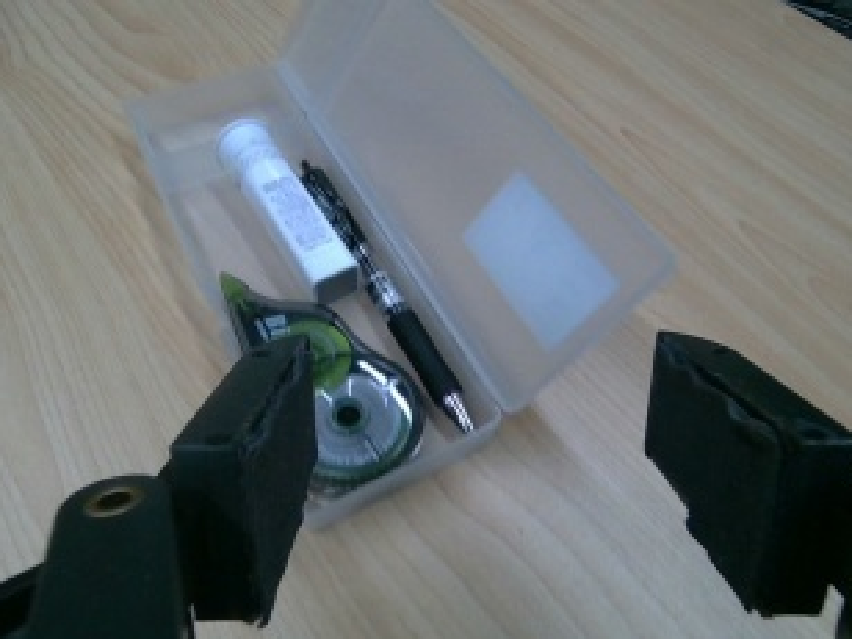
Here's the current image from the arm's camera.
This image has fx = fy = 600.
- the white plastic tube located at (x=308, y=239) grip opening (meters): 0.02
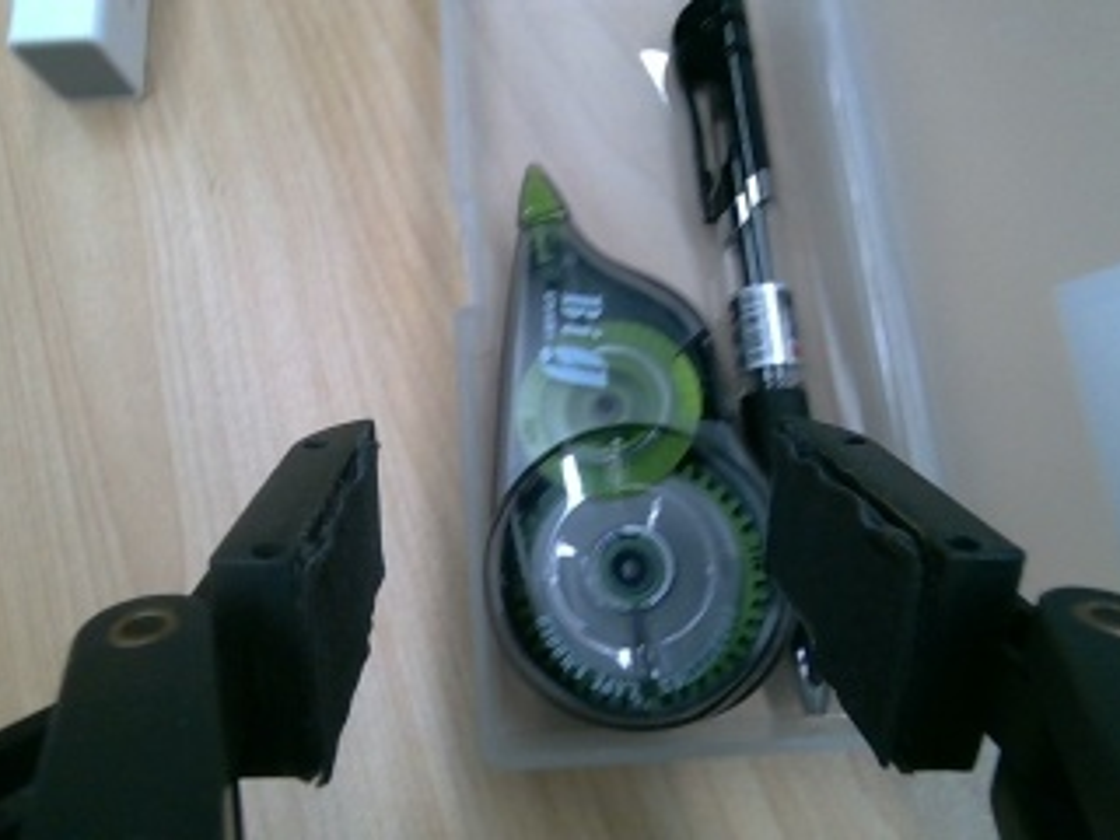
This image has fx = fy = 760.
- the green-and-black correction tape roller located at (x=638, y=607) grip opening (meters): 0.04
